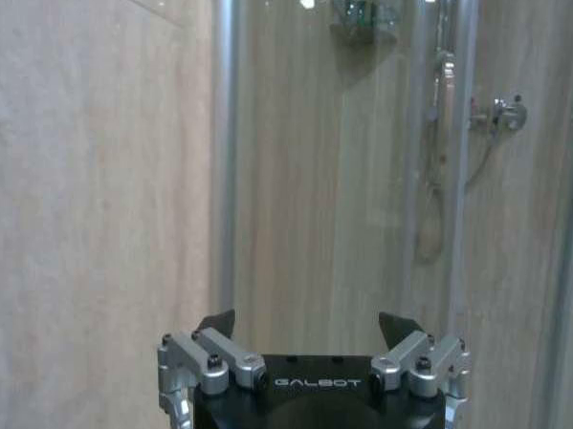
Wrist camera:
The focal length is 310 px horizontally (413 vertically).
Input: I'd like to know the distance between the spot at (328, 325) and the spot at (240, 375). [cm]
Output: About 48.5 cm, straight-line.
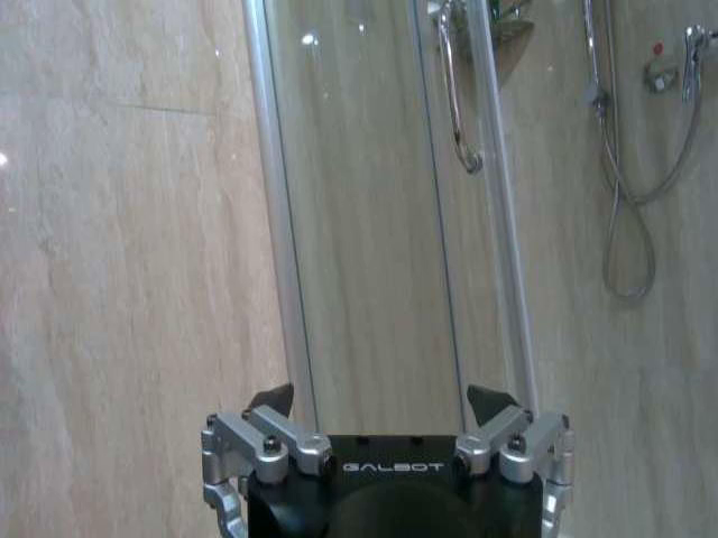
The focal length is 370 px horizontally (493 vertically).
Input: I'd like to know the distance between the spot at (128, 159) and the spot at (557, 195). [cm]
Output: About 108.9 cm, straight-line.
